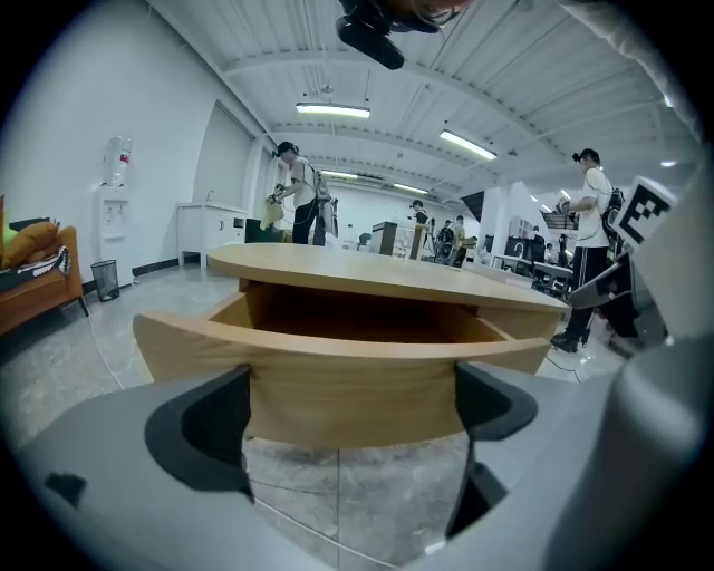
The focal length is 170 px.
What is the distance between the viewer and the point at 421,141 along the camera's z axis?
9.202ft

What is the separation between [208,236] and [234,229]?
57.9 centimetres

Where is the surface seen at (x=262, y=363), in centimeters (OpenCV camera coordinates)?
(-6.8, 5.8, 10.8)

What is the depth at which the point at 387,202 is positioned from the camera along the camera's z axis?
215.15 inches

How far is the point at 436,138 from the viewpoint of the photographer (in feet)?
8.45

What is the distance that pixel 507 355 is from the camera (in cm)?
12.0

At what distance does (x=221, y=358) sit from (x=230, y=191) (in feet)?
12.69

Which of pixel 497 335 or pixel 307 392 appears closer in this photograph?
pixel 307 392

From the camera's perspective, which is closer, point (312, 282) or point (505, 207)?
point (312, 282)

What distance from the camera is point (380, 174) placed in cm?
467.2

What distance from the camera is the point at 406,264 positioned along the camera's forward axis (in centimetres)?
44.1

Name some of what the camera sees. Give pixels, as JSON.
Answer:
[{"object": "orange sofa", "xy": [40, 300]}]

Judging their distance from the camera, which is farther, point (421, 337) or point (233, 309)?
point (421, 337)

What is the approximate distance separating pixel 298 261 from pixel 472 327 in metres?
0.28

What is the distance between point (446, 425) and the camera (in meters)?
0.13

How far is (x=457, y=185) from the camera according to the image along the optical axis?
451.8 cm

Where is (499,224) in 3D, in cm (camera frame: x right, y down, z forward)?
(343.0, -143.4, 317.4)

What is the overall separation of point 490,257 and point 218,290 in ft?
16.09
